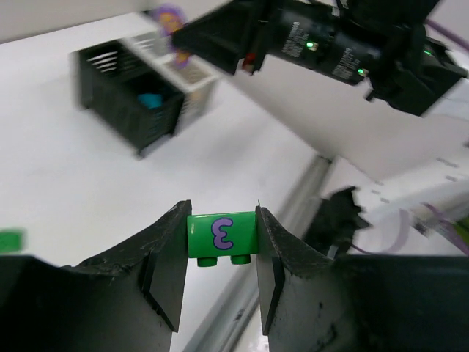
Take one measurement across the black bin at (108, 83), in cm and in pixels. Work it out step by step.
Real size ≈ 14.1 cm
Edges: (102, 118), (148, 65)
Size in the image = √((148 − 102)² + (118 − 65)²) = 70 px
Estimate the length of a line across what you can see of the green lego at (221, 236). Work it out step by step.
Real size ≈ 1.8 cm
Edges: (220, 214), (223, 255)
Size in the image = √((223 − 220)² + (255 − 214)²) = 41 px
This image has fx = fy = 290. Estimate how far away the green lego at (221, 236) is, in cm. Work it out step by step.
Distance = focal length × real size ÷ size in the image = 290 × 1.8 ÷ 41 = 12.7 cm
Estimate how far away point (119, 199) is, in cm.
52.4
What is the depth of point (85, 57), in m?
0.51
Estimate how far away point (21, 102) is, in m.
0.56
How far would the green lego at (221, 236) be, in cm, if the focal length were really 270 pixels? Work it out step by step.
Distance = focal length × real size ÷ size in the image = 270 × 1.8 ÷ 41 = 11.9 cm
